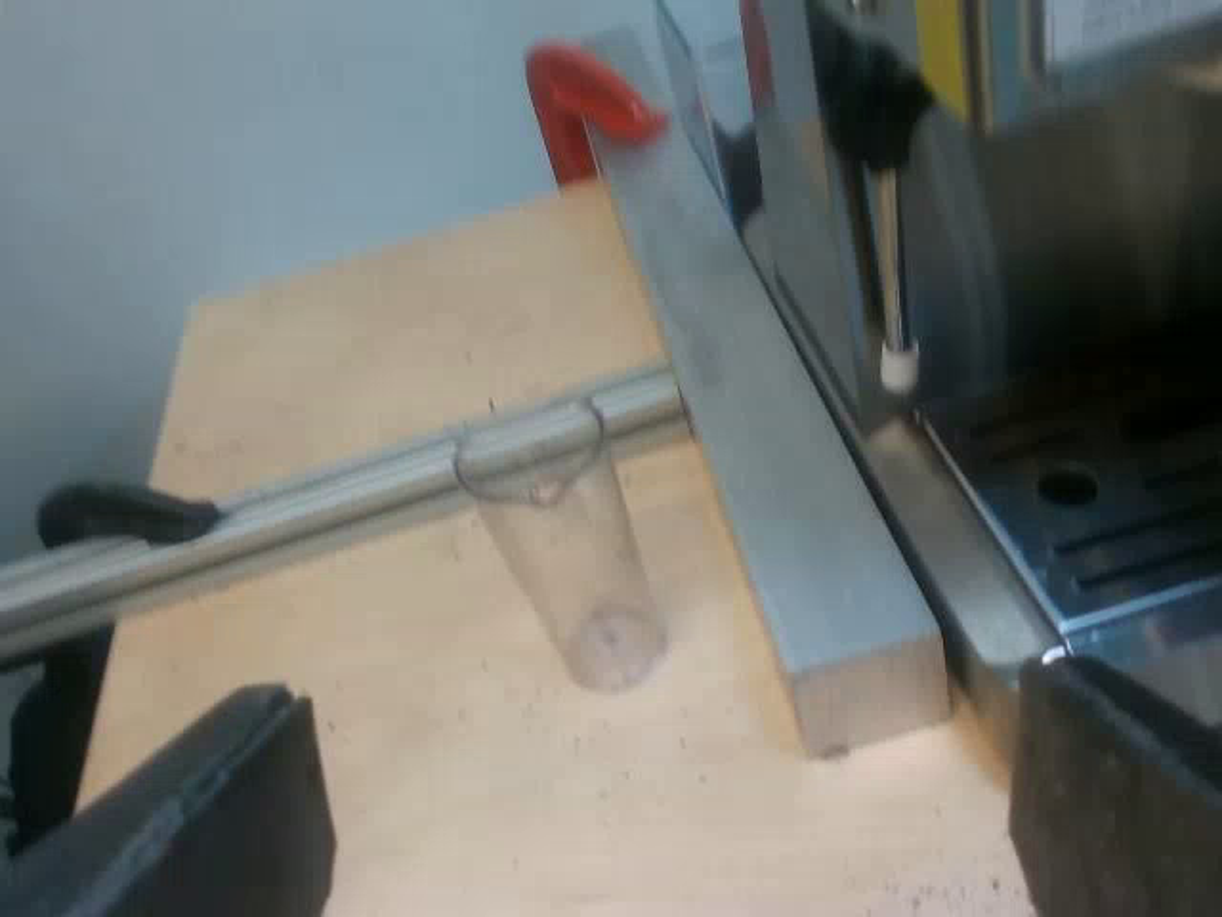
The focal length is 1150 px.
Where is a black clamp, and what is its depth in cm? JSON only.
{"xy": [115, 512], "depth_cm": 53.4}
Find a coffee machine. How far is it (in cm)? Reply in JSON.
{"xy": [1070, 249], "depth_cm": 39.3}
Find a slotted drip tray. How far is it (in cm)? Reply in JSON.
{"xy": [1127, 535], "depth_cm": 36.4}
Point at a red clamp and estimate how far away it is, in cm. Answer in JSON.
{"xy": [583, 96], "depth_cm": 67.8}
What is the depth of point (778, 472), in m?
0.428
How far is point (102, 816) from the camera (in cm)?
9.0
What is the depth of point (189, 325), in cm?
72.2
